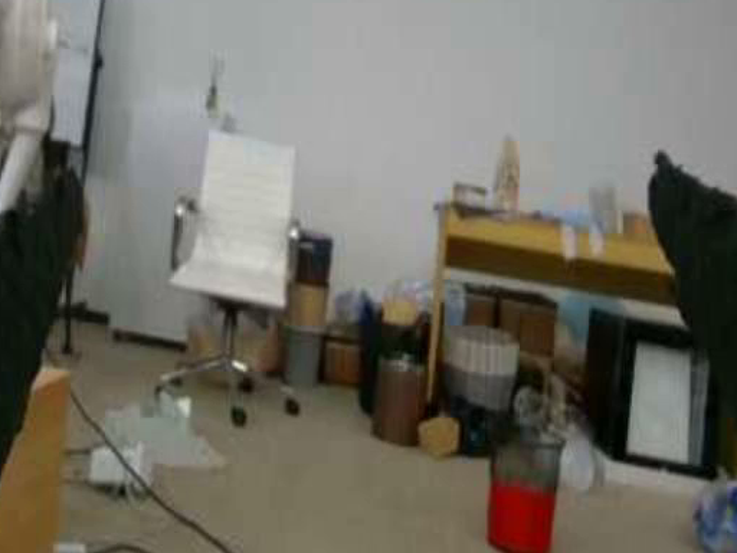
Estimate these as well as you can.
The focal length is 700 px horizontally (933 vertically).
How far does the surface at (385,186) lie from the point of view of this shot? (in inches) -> Depth: 155.3 inches.
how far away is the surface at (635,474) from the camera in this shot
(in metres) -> Roughly 2.885 metres from the viewpoint.
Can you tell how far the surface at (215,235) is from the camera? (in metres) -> Looks like 3.097 metres.
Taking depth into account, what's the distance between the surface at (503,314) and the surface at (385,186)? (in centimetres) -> Straight line: 86.8 centimetres.
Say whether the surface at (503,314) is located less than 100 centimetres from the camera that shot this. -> no
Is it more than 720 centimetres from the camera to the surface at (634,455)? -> no
